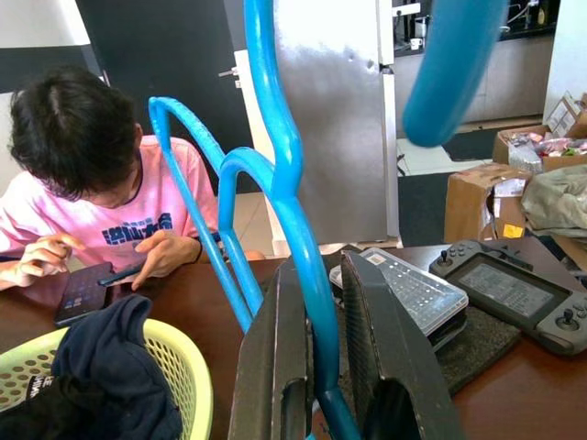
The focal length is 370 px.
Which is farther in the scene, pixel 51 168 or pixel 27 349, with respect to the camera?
pixel 51 168

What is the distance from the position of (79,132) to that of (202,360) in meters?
0.387

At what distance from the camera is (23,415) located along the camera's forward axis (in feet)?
1.036

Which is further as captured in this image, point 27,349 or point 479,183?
point 479,183

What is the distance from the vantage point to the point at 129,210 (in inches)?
28.97

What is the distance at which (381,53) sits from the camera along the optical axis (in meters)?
1.341

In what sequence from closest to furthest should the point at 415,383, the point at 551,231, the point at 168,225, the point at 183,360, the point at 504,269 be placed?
the point at 415,383, the point at 183,360, the point at 504,269, the point at 168,225, the point at 551,231

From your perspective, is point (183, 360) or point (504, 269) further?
point (504, 269)

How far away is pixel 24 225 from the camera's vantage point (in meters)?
0.701

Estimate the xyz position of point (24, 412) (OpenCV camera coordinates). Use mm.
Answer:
(-234, 173, 320)

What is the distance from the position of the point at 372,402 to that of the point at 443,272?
1.476 ft

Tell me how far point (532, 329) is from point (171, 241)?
537mm

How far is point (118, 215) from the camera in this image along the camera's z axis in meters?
0.735

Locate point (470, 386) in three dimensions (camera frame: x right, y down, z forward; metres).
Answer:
(0.172, 0.170, 0.362)

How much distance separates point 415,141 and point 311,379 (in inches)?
1.98

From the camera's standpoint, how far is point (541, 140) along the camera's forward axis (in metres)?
1.676

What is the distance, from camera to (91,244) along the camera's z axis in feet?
2.482

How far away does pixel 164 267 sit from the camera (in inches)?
24.70

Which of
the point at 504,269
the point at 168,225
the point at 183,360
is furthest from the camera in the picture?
the point at 168,225

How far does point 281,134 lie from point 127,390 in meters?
0.389

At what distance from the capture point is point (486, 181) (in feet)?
4.443

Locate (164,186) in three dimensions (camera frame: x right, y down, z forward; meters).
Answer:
(-0.261, -0.053, 0.745)

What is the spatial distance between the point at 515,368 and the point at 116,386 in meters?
0.399
